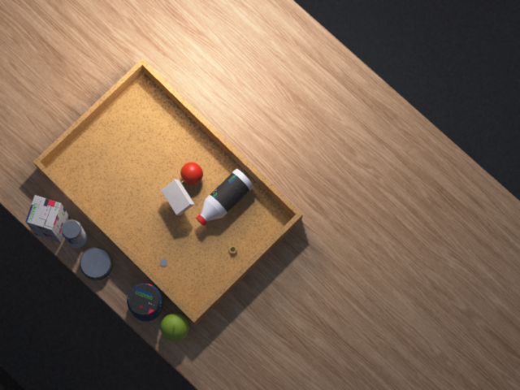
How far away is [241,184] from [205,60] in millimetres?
377

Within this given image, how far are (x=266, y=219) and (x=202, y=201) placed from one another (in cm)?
17.6

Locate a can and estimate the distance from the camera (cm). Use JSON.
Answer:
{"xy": [96, 263], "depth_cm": 375.3}

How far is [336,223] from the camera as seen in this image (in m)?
3.82

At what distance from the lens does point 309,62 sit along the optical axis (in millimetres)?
3907

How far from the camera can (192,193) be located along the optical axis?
3827 mm

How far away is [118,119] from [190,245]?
1.307ft

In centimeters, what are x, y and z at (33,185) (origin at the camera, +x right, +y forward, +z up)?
(-60.4, 382.9, 2.5)

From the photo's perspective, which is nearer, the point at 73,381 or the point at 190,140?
the point at 190,140

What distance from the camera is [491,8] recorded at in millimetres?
4881

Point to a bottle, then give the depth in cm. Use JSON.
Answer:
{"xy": [225, 197], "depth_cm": 375.8}

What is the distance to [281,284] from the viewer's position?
3784 mm

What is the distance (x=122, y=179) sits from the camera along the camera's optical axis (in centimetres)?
383.2

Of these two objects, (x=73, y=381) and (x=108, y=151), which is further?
(x=73, y=381)

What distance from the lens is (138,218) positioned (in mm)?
3811

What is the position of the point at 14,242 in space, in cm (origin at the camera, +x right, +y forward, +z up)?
(-80.5, 469.9, -15.6)

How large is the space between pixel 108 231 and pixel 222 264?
313 mm

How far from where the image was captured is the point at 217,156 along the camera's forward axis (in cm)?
384.8
